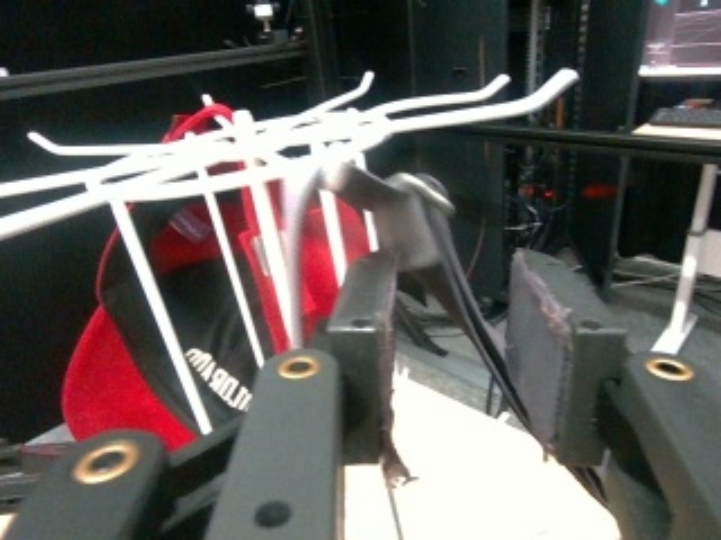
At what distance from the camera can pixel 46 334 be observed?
1154mm

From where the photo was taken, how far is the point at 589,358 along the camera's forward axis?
2.82 inches

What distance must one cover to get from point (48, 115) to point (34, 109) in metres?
0.024

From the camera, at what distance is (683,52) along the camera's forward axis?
1221mm

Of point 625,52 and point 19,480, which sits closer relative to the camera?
point 19,480

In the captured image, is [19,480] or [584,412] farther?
[19,480]

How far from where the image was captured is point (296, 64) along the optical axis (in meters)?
1.432

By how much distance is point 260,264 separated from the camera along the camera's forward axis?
10.68 inches

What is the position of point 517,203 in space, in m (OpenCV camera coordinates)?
(0.611, -0.258, 1.856)

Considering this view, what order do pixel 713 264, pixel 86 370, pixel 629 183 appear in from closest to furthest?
pixel 86 370 < pixel 713 264 < pixel 629 183

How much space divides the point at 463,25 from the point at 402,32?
0.208 meters

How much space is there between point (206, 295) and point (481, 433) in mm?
351

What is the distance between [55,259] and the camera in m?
1.132

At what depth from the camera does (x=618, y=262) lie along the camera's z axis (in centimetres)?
200.2

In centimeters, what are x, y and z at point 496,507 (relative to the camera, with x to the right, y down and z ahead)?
(13.4, 23.3, 46.7)

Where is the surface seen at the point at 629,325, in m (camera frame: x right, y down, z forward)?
(0.961, 0.197, 1.662)

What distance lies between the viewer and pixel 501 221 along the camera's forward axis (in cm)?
159.1

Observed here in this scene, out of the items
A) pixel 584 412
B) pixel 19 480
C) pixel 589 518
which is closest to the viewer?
pixel 584 412

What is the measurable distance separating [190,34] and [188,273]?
107.0 cm

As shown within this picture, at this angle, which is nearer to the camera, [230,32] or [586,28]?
[230,32]

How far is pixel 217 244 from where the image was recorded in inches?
14.23

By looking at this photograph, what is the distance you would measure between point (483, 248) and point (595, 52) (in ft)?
2.478

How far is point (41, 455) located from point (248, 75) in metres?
1.145
